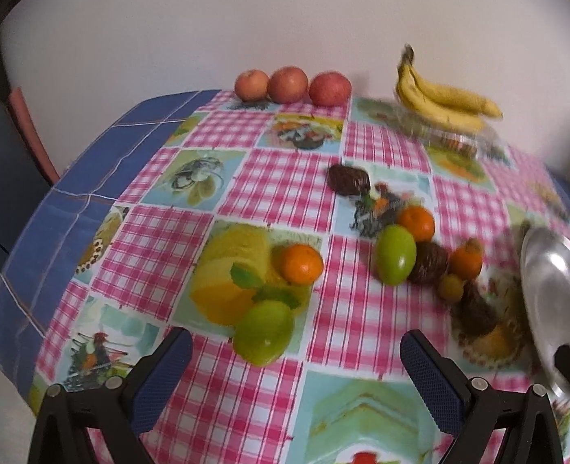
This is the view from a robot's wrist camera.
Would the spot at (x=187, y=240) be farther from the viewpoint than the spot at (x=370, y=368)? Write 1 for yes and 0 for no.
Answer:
1
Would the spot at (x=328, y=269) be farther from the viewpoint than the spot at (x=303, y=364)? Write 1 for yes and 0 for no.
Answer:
1
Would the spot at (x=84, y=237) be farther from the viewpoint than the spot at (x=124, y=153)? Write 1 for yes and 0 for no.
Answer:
0
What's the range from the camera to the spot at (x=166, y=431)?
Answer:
13.1 centimetres
